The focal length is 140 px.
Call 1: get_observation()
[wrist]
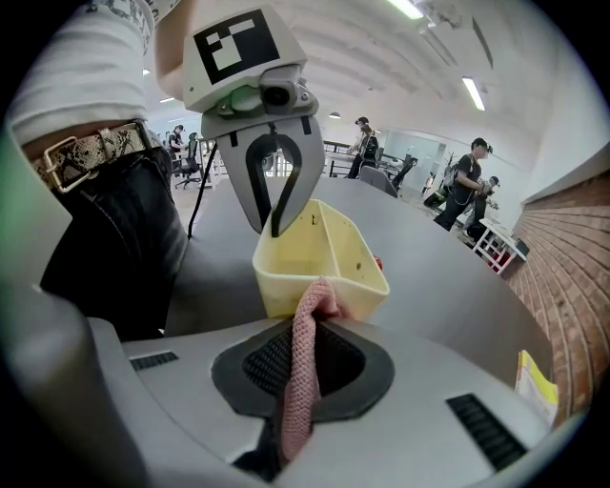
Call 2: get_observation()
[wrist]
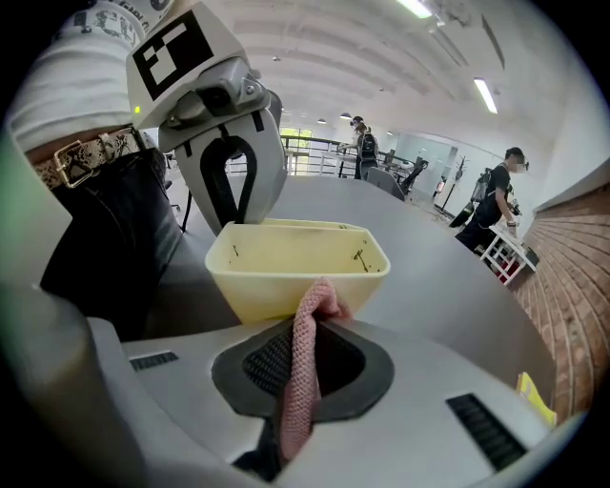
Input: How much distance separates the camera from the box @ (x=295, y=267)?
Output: 139 mm
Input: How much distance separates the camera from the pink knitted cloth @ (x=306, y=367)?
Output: 72 mm
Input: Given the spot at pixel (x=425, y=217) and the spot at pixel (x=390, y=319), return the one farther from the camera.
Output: the spot at pixel (x=425, y=217)
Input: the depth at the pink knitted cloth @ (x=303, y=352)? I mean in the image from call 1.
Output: 77 mm
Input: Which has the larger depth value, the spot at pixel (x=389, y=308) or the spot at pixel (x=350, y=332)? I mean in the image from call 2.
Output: the spot at pixel (x=389, y=308)
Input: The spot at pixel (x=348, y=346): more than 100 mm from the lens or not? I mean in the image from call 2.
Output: nope
